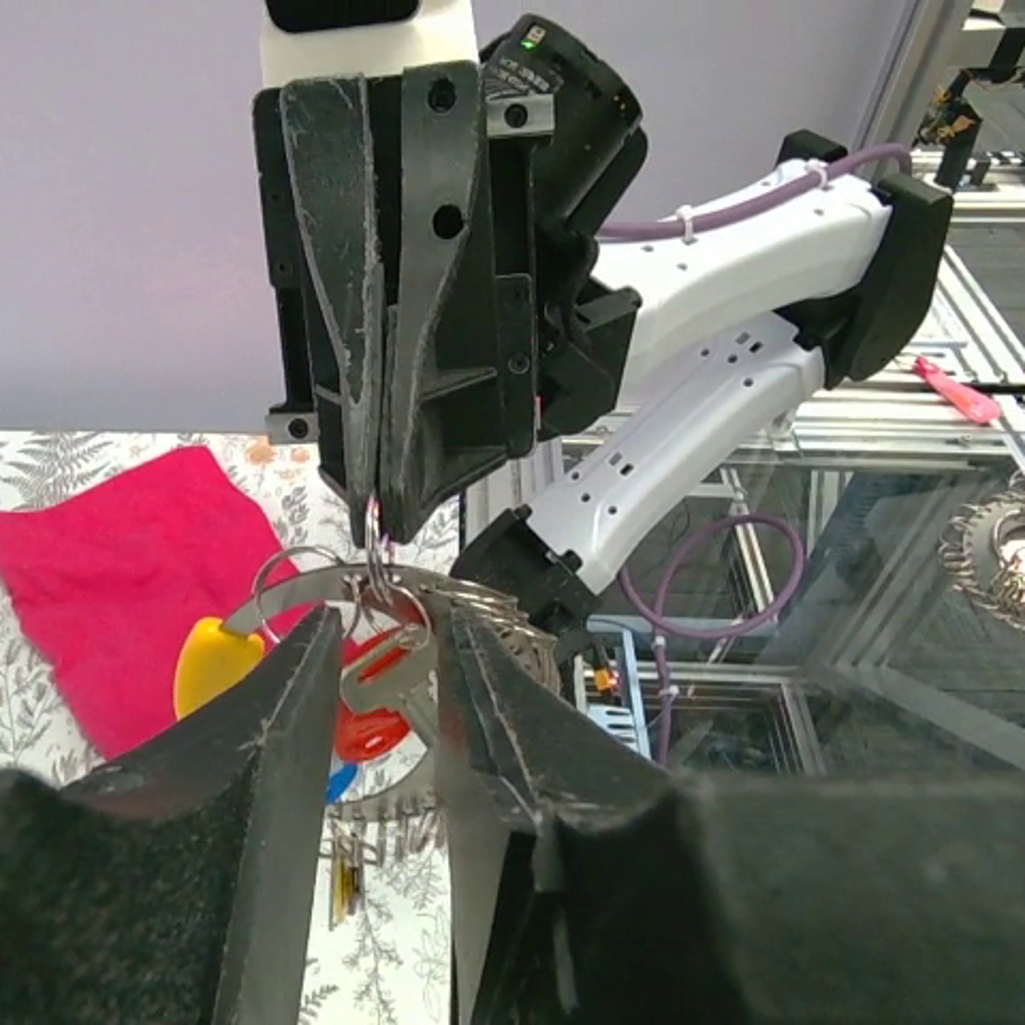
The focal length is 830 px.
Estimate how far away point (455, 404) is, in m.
0.22
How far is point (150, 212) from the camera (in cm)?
71.0
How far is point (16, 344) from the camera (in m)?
0.81
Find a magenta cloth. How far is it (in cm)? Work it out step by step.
Position in the image: (112, 571)
Edges: (33, 640), (268, 523)
Apparent span = sqrt((268 - 33)^2 + (640 - 523)^2) = 263 px
Actual span ≈ 20.5 cm
Distance from the camera = focal length * actual span / apparent span = 830 * 20.5 / 263 = 64.7 cm
